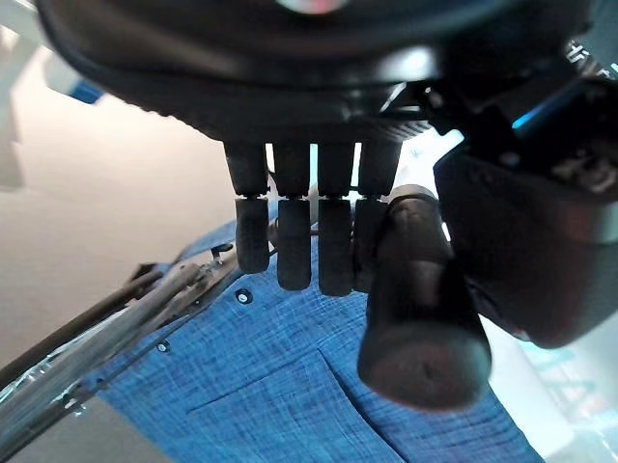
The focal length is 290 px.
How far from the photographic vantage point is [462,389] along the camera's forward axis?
0.060 meters

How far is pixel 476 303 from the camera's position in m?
0.073

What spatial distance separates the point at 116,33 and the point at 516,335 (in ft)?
0.321

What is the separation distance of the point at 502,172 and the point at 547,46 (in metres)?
0.023

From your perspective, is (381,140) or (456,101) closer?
(456,101)

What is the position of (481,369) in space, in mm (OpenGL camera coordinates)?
(32, -26, -60)

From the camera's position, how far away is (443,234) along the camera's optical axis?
0.092m

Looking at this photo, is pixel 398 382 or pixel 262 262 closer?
pixel 398 382

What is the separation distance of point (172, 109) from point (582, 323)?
0.094m

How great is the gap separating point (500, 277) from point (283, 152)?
0.253 ft

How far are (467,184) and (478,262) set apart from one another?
0.019 meters

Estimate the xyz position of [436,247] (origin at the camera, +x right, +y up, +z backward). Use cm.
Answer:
(3.3, -0.1, -8.4)

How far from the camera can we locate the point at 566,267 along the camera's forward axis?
0.052 meters

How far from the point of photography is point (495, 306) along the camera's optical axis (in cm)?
6.9

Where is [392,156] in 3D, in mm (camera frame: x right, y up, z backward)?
(25, 31, -104)

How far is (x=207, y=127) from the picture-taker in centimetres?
7.4

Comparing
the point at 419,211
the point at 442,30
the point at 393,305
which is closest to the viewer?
the point at 442,30

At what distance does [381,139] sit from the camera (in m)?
0.090

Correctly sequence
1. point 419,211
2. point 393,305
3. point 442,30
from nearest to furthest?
point 442,30, point 393,305, point 419,211

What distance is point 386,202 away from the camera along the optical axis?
0.378ft

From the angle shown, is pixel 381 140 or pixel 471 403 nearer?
pixel 471 403

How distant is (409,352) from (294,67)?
2.39 inches

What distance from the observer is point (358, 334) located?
28.6 cm
